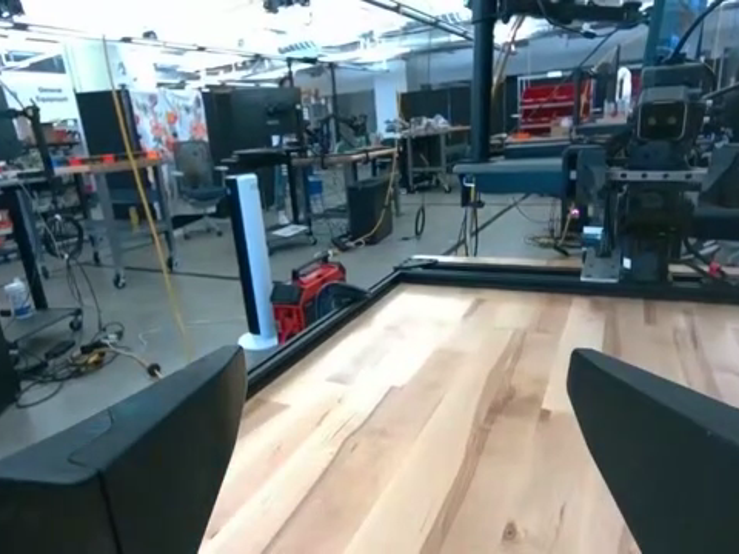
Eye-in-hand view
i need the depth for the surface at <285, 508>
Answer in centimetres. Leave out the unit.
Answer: 36.1
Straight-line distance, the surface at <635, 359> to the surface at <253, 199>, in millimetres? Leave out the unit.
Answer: 2263
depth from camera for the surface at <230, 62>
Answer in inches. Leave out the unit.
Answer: 203.1
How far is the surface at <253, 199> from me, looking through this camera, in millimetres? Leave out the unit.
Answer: 2555
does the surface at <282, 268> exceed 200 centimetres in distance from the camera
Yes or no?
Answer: yes
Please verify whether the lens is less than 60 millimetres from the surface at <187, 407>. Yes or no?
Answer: no
